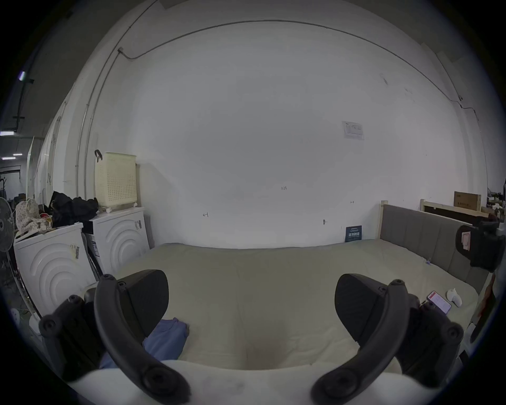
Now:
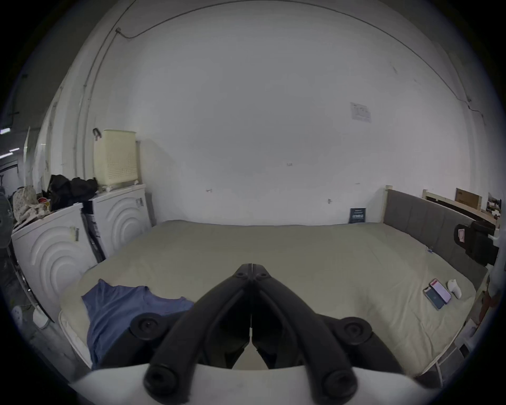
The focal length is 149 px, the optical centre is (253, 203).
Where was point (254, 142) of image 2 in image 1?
[248, 167]
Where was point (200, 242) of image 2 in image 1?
[196, 266]
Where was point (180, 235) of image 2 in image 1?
[177, 258]
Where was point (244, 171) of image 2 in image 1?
[238, 196]
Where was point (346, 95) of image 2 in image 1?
[337, 114]
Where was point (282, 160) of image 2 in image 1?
[275, 184]
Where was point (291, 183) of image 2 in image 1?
[285, 207]
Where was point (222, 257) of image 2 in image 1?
[216, 281]
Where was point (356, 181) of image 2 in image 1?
[351, 200]
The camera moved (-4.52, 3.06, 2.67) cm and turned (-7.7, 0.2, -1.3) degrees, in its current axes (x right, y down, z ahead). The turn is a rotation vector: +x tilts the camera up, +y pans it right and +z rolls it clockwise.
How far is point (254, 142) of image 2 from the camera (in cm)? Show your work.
Same point in image 1: (248, 167)
Lens distortion: small
Without the rotation = (248, 167) rotated by (7.7, -0.2, 1.3) degrees = (248, 145)
Disparity in x = 248 - 254 = -6 px, too small to triangulate
Depth ≈ 106.3 cm
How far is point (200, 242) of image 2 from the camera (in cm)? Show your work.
Same point in image 1: (196, 266)
Lens distortion: too large to triangulate
Depth ≈ 85.5 cm
